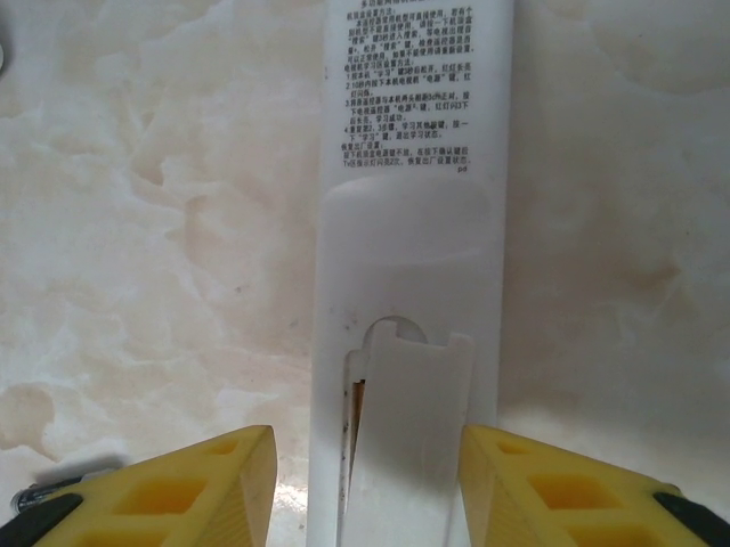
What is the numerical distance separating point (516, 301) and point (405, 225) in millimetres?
38

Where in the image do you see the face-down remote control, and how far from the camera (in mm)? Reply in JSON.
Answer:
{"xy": [411, 171], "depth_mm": 108}

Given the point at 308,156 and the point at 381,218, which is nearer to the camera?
the point at 381,218

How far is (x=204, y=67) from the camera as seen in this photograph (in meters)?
0.144

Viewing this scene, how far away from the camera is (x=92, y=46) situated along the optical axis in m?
0.156

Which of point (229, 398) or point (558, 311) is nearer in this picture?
point (558, 311)

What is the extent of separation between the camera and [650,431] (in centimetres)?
11.2

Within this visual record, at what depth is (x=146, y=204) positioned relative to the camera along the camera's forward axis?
0.496 feet

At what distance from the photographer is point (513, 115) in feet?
0.392

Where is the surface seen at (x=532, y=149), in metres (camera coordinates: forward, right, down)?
(0.119, 0.044, -0.034)

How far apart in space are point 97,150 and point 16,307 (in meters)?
0.068

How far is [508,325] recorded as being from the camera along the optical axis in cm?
12.1

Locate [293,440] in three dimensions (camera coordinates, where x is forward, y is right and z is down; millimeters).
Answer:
(139, -22, 50)

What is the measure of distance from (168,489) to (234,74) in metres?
0.121

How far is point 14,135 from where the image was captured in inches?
6.56

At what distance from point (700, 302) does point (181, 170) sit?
15.4 centimetres

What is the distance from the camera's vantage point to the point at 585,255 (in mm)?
116

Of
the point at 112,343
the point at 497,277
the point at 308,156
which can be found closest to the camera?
the point at 497,277
